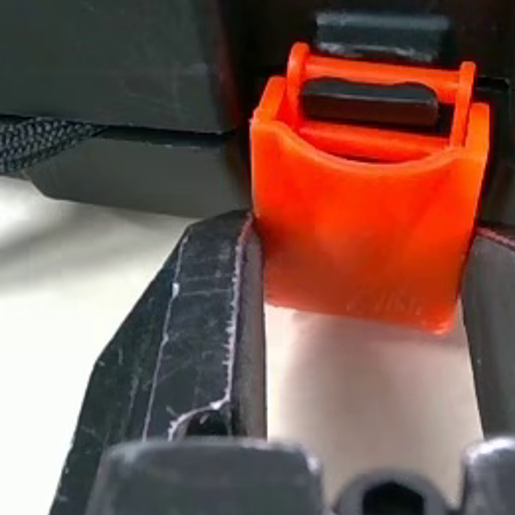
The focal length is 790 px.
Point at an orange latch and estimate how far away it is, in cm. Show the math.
Pixel: (365, 210)
Opposite edges: (252, 175), (479, 199)
Size in the image = sqrt((479 - 252)**2 + (199 - 175)**2) = 228 px
Real size ~ 2.7 cm
Distance = focal length * real size / size in the image = 790 * 2.7 / 228 = 9.4 cm
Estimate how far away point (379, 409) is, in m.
0.117
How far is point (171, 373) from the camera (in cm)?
6.5
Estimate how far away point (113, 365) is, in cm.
7.1
